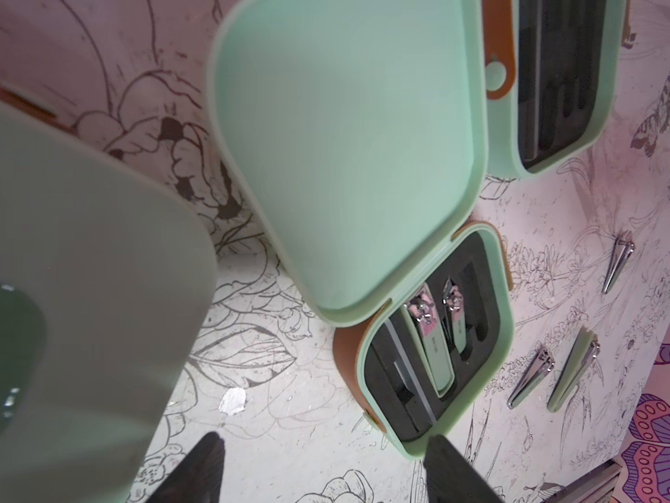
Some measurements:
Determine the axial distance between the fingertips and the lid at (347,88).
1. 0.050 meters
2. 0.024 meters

1

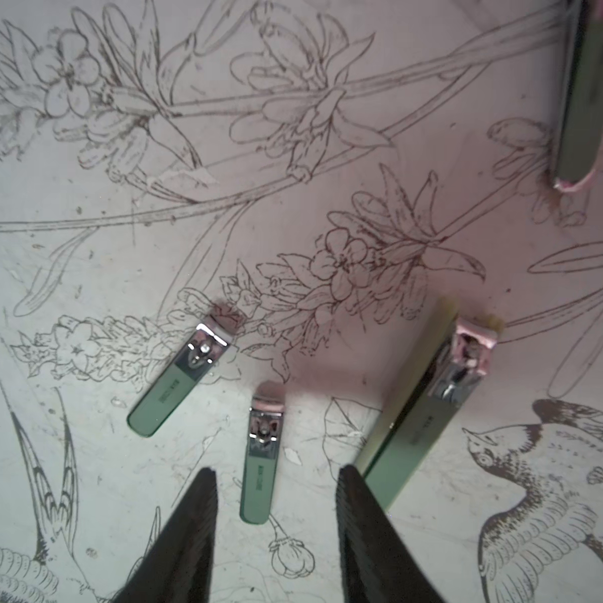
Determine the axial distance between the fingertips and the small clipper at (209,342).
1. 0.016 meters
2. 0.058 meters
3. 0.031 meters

3

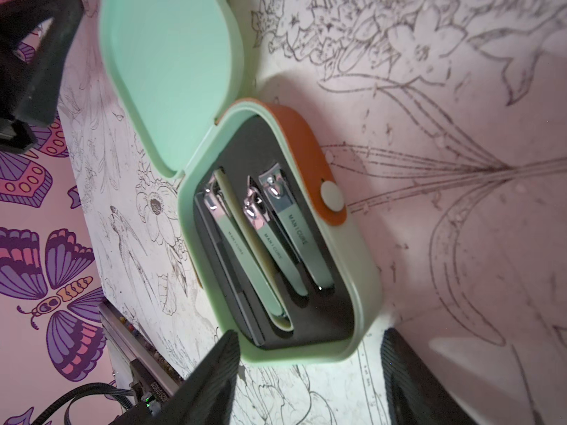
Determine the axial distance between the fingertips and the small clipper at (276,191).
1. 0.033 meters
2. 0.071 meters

1

